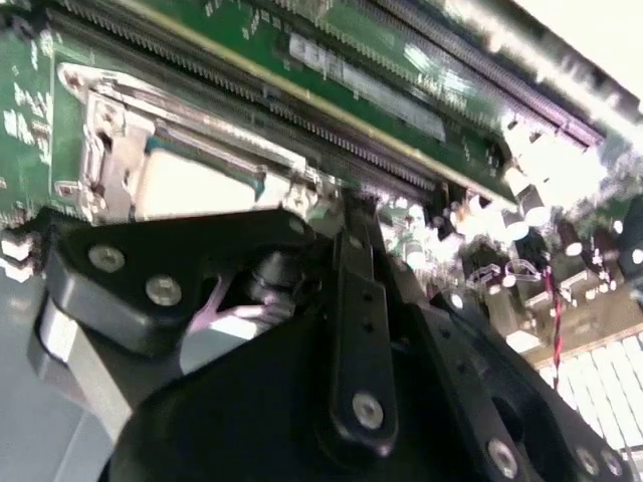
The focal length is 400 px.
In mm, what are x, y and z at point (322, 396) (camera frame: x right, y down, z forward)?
(0, 26, 66)

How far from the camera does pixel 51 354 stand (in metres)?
0.077

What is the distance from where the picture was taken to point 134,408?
0.062m

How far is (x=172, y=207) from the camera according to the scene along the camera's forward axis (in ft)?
0.504

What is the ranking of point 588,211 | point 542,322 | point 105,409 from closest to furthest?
point 105,409, point 588,211, point 542,322

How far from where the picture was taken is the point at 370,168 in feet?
0.456

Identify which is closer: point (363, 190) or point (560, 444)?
point (560, 444)

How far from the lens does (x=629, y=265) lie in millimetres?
153

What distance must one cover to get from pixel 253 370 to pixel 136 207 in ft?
0.367

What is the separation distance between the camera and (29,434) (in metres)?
0.165

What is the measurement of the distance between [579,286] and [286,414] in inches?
5.95

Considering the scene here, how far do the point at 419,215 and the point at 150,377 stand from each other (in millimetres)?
120

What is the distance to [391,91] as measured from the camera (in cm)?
10.8

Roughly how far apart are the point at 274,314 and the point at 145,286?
0.044m

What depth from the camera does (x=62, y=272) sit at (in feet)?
0.225

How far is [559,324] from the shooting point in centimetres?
15.1

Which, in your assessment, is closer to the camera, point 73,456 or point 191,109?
point 191,109

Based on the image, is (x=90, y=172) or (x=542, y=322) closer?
(x=90, y=172)

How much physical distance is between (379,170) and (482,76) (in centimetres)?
4.6

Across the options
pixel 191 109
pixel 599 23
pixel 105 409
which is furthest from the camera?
pixel 191 109

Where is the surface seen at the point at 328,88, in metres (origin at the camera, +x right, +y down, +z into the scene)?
(0.002, -0.035, 0.092)

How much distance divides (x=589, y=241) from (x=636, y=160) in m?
0.037

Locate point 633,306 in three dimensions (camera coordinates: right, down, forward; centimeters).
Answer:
(12.0, 2.6, 15.1)
